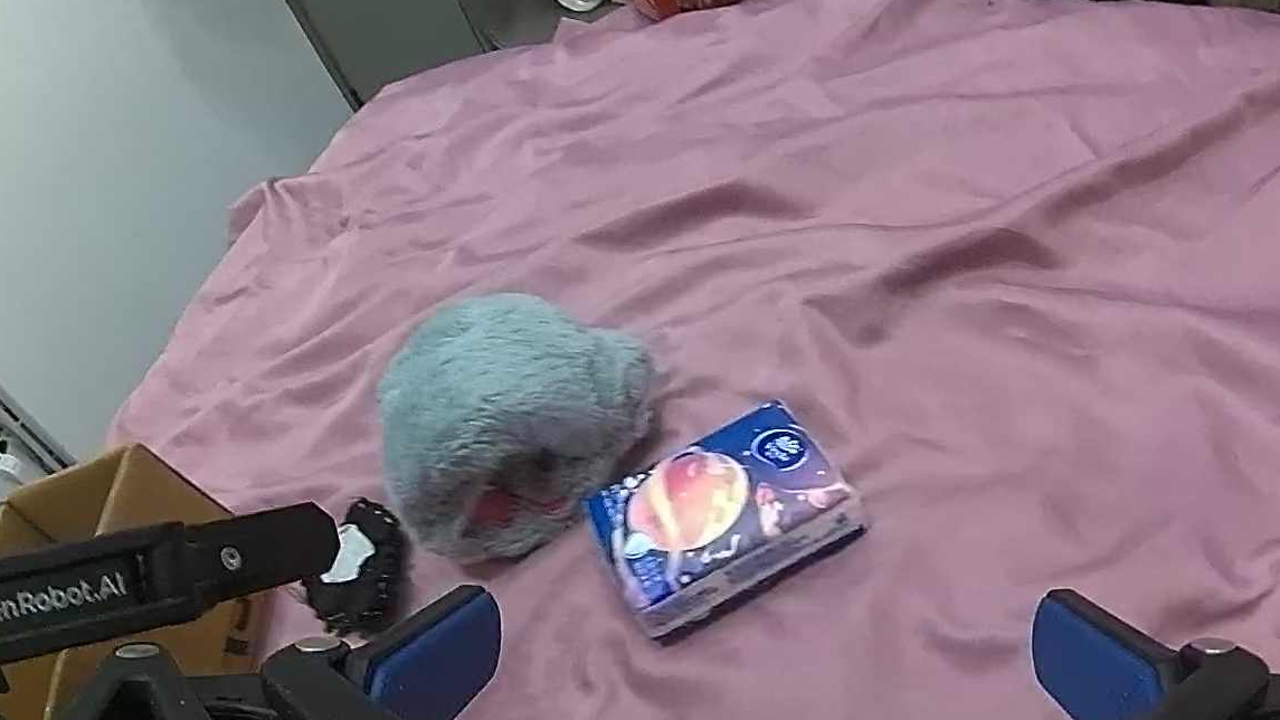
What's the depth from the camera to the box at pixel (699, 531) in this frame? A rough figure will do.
The box at pixel (699, 531) is at a depth of 24 cm.
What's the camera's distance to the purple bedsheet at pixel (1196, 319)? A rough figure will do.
The estimated depth of the purple bedsheet at pixel (1196, 319) from the camera is 25 cm.
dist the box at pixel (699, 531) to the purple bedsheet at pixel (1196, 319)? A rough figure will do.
The estimated distance from the purple bedsheet at pixel (1196, 319) to the box at pixel (699, 531) is 18 cm.
